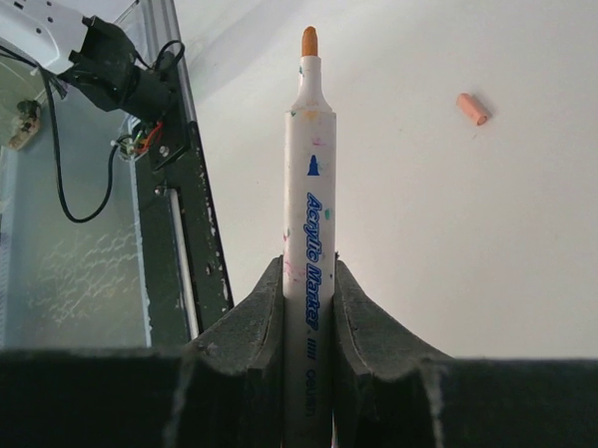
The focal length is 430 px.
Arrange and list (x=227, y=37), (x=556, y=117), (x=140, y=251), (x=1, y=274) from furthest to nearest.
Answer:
1. (x=1, y=274)
2. (x=227, y=37)
3. (x=140, y=251)
4. (x=556, y=117)

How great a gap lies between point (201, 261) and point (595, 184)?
385 mm

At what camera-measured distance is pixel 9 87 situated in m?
0.864

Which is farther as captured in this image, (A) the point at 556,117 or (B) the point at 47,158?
(B) the point at 47,158

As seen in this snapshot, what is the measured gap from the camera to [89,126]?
2.448 feet

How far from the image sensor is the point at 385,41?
43.6 cm

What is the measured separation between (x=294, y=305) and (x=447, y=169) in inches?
11.48

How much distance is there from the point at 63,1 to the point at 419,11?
66.2 cm

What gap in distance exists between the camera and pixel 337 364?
0.090 metres

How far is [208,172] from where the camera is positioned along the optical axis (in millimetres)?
535

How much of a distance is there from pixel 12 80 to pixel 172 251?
0.619 m

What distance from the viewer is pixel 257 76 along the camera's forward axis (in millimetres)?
537

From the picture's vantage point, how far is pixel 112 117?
2.321ft

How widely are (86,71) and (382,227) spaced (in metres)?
0.386

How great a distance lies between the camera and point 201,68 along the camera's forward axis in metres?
0.611

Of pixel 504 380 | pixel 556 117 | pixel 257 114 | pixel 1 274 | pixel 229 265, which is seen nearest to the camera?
pixel 504 380

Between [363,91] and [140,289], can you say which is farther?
[140,289]

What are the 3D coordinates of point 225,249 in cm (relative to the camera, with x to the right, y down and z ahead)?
(-8.1, 2.9, 48.0)

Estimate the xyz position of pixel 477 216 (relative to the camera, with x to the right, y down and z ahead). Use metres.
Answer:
(0.140, -0.006, 0.333)

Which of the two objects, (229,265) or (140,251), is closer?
(229,265)

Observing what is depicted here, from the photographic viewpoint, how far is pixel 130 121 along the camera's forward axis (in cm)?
67.3

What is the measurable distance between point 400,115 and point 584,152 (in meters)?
0.156

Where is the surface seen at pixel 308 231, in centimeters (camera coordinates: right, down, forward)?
(0.2, 0.2, 10.3)
